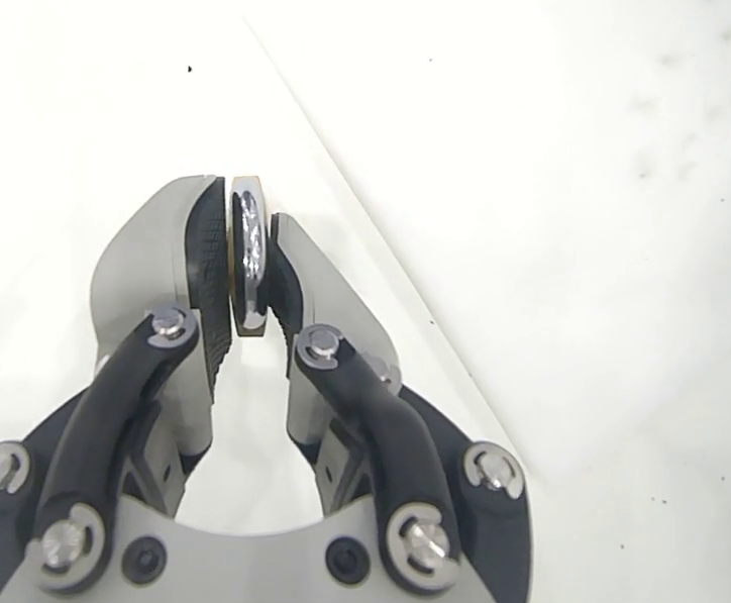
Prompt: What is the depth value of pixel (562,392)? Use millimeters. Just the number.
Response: 199

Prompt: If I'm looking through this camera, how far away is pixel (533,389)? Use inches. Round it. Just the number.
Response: 8

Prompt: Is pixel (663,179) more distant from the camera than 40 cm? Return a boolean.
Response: false

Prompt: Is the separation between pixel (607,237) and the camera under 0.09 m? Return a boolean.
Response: false

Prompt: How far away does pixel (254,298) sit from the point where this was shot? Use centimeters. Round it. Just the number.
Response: 10

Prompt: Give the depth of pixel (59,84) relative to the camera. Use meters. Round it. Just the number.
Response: 0.14

